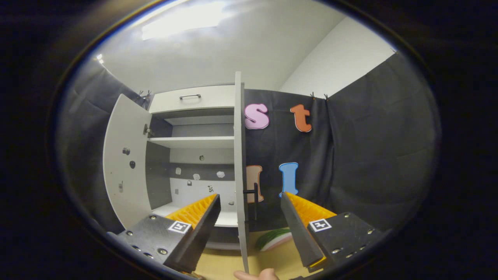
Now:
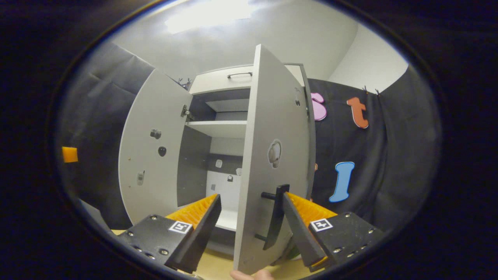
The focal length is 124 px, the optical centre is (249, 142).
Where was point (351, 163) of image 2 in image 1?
[295, 163]
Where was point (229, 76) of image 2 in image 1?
[181, 97]
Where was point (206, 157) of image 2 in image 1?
[167, 166]
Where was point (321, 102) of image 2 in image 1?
[265, 112]
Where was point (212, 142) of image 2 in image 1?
[170, 153]
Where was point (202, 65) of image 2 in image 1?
[163, 73]
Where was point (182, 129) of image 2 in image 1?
[145, 144]
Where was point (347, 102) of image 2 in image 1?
[290, 109]
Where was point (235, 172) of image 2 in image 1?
[192, 178]
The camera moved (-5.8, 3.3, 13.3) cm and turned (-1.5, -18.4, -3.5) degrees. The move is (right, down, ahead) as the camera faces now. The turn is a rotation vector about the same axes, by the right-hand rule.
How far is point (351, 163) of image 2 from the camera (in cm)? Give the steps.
Same point in image 1: (295, 163)
Lens distortion: too large to triangulate
Estimated depth ≈ 58.2 cm
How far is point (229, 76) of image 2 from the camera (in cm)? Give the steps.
Same point in image 1: (181, 97)
Lens distortion: too large to triangulate
Estimated depth ≈ 45.3 cm
